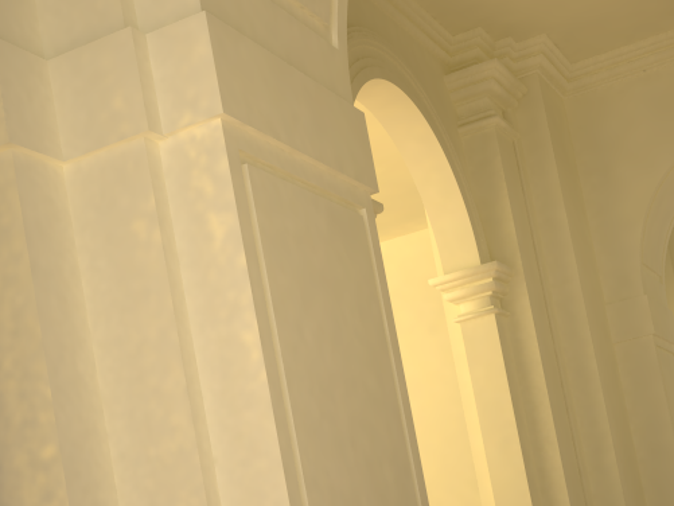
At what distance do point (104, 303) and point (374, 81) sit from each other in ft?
17.7

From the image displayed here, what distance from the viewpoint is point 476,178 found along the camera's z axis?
38.1ft

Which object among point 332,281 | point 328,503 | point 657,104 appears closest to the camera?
point 328,503

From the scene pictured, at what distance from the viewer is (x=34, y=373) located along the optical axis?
4.56 meters

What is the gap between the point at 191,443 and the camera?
455 cm

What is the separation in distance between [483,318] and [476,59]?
8.63ft

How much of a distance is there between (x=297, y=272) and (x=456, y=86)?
6962 millimetres

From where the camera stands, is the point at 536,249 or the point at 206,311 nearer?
the point at 206,311

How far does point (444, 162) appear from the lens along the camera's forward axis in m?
10.9

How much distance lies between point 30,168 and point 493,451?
678 cm

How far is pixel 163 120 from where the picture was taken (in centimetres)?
492

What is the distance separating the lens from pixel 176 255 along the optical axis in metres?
4.83

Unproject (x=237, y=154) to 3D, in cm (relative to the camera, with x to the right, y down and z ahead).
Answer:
(-39, -38, 488)

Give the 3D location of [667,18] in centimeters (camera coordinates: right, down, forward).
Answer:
(336, -235, 1229)

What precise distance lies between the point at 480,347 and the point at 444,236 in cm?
109

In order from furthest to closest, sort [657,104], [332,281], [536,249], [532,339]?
[657,104], [536,249], [532,339], [332,281]

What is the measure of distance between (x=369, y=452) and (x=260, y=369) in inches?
34.4

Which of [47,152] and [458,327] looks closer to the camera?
[47,152]

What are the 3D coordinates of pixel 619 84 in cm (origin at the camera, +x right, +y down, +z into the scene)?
(304, -180, 1296)

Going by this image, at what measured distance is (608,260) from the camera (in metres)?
12.7

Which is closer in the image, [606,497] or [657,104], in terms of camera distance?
[606,497]

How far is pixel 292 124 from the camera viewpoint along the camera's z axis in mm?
5360

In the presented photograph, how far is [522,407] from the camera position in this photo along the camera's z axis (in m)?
11.0
